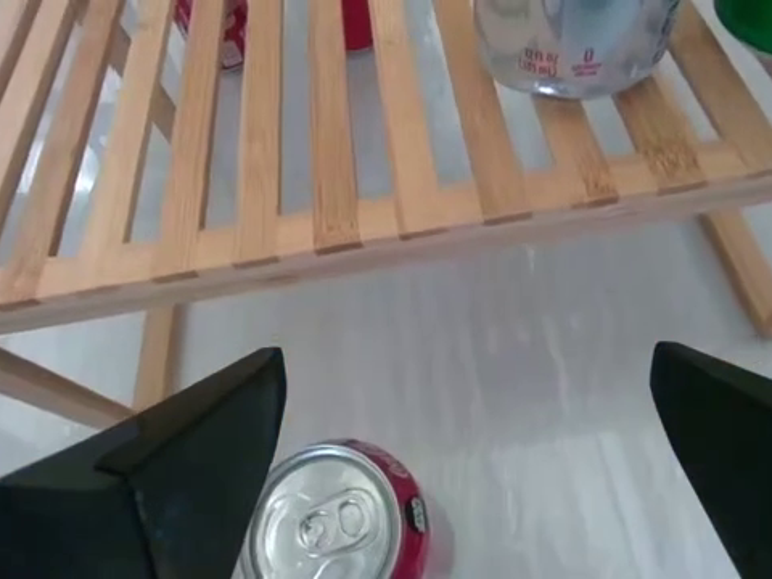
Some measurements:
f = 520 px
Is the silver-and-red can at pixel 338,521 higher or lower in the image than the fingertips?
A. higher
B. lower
B
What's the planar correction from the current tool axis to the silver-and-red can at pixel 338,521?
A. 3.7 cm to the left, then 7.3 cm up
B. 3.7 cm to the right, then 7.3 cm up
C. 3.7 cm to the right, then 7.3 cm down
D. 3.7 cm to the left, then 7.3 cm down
D
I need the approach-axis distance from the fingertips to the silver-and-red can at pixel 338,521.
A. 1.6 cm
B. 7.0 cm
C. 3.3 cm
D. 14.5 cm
C
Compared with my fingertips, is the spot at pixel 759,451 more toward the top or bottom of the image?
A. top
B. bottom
B
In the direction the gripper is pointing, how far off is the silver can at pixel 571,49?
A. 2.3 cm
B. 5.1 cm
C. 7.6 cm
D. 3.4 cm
C
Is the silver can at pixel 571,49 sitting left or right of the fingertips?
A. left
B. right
B
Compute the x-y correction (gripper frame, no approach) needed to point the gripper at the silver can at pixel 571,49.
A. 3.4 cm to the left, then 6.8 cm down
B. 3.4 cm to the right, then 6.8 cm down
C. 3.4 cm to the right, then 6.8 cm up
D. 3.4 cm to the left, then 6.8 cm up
C
